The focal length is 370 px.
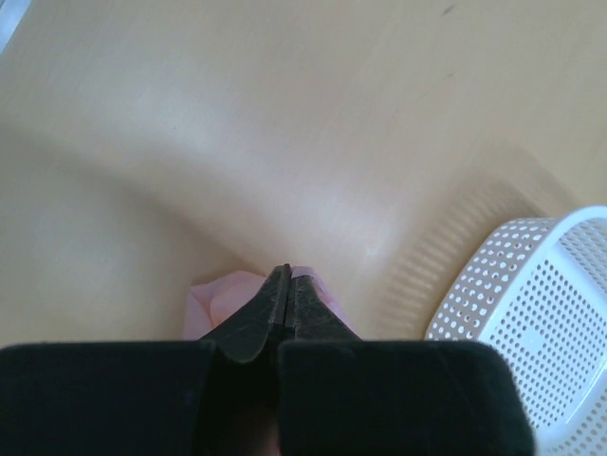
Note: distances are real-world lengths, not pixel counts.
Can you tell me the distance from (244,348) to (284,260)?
0.241m

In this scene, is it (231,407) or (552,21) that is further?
(552,21)

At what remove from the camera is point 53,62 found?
237 mm

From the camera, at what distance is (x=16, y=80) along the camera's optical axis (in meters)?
0.233

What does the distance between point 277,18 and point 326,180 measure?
128mm

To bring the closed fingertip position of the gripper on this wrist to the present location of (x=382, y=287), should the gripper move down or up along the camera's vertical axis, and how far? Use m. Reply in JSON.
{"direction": "down", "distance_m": 0.039}

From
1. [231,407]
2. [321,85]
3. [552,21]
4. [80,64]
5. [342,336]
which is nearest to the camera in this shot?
[231,407]

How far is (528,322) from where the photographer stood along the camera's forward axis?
1.367ft

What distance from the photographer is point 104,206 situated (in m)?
0.261

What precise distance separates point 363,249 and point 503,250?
12.9 centimetres

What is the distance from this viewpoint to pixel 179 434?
0.098ft

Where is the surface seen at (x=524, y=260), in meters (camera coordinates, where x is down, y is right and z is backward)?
(0.026, 0.180, -0.290)

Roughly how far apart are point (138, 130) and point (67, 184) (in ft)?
0.198

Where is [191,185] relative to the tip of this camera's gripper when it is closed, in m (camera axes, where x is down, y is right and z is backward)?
(-0.049, -0.077, -0.128)

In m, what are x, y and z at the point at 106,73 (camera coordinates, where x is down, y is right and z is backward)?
(-0.104, -0.131, -0.248)

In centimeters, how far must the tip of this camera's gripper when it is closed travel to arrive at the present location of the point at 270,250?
15.8

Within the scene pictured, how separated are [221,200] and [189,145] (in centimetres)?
4.7

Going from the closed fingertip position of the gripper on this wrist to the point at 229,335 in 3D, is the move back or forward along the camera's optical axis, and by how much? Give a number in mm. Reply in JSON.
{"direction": "back", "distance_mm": 70}

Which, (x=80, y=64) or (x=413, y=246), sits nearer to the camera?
(x=80, y=64)

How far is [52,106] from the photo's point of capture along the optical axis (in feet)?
0.790

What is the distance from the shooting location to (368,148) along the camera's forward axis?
0.319 m

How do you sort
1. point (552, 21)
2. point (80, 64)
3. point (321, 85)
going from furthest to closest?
1. point (552, 21)
2. point (321, 85)
3. point (80, 64)

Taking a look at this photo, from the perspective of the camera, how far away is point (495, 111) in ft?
1.165

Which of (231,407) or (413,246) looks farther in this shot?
(413,246)

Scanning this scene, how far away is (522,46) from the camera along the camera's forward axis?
352 millimetres

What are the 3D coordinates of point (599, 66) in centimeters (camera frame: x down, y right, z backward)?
(-17.4, 32.2, -38.9)

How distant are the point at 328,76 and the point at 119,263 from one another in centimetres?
21.7
